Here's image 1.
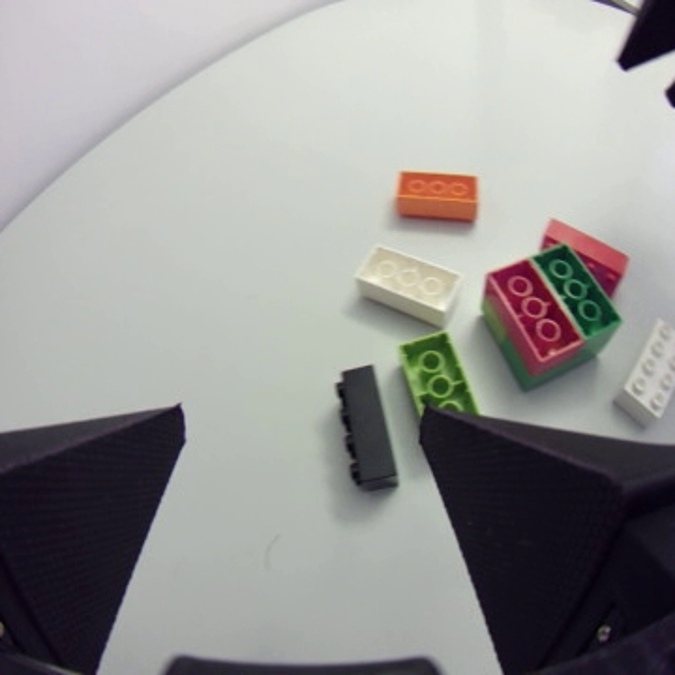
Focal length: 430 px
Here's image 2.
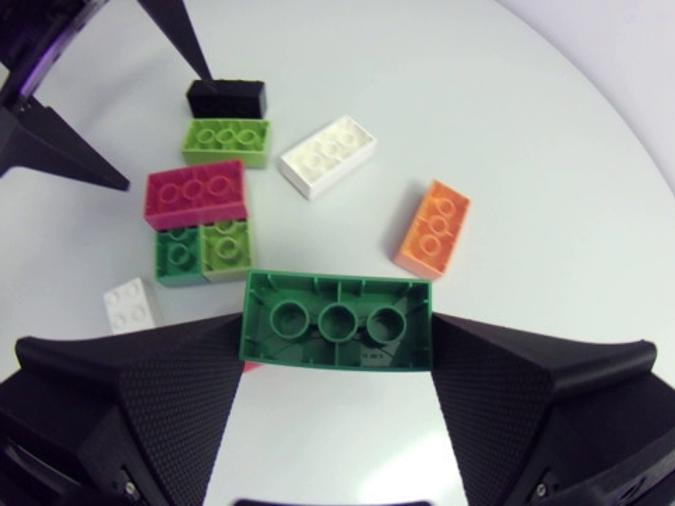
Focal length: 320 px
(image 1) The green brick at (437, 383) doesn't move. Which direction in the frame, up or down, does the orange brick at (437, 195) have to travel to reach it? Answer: down
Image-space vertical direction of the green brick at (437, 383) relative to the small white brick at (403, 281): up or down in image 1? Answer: down
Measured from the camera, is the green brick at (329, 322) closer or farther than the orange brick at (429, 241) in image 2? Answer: closer
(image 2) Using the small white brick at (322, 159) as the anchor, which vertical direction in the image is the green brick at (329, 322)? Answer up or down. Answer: down
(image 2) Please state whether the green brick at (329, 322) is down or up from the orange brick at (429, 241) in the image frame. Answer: down
